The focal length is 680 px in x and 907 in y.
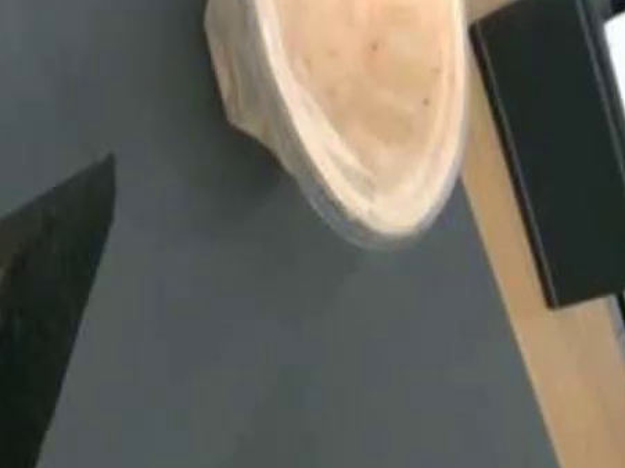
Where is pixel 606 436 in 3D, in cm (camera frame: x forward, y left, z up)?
(65.2, -28.4, -14.7)

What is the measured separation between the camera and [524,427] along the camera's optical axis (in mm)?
491

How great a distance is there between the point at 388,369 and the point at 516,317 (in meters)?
0.20

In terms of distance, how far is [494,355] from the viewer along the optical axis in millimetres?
473

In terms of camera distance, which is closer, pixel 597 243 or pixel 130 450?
pixel 130 450

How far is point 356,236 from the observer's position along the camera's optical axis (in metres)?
0.24

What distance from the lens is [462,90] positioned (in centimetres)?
32.3

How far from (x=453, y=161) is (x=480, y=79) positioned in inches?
11.35

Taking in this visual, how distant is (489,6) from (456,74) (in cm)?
32.7

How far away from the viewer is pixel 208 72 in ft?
0.95

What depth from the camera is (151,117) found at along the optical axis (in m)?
0.26

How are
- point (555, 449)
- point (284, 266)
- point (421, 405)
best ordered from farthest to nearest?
1. point (555, 449)
2. point (421, 405)
3. point (284, 266)

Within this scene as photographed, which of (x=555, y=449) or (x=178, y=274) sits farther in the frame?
(x=555, y=449)

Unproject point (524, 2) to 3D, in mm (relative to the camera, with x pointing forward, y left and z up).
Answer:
(528, -168, 139)

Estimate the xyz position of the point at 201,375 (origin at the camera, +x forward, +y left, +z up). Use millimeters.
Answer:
(259, 42, -40)

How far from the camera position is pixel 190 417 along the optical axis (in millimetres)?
251

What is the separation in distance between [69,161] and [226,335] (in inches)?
3.20

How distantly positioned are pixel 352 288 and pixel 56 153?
0.554 ft

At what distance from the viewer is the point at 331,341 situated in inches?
12.85

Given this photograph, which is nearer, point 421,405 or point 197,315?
point 197,315

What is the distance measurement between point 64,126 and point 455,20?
0.665 ft

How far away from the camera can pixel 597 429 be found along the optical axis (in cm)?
63.1

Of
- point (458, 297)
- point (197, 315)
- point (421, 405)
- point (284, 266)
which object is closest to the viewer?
point (197, 315)
